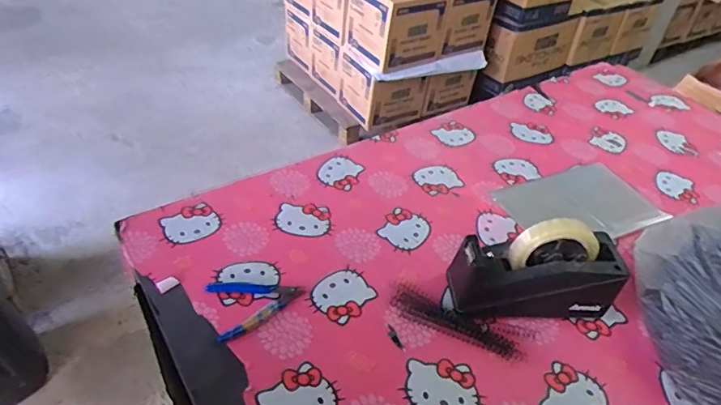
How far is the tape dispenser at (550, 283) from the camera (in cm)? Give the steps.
Edges: (446, 274), (629, 274)
Real span across the view ≈ 23.5 cm
Span in the image = 629 - 446 = 183 px
Focal length ≈ 510 px
Depth = focal length × real span / span in the image = 510 × 23.5 / 183 = 65.5 cm
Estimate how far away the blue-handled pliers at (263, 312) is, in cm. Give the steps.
Edges: (217, 340), (302, 289)
Real span across the view ≈ 12.6 cm
Span in the image = √((302 - 217)² + (340 - 289)²) = 99 px
Depth = focal length × real span / span in the image = 510 × 12.6 / 99 = 64.9 cm
